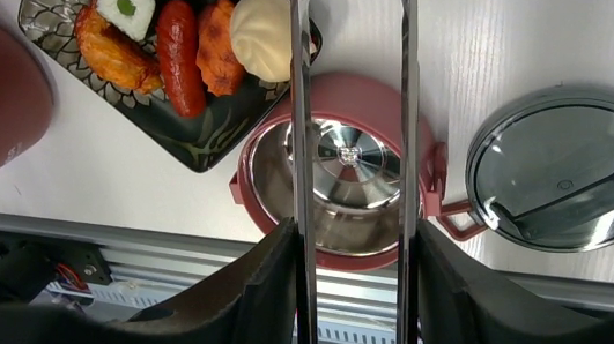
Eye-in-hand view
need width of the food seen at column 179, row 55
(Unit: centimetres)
2.8 centimetres
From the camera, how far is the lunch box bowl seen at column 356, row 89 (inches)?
12.7 inches
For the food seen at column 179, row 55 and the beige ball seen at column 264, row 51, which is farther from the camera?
the food
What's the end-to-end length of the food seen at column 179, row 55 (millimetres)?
90 millimetres
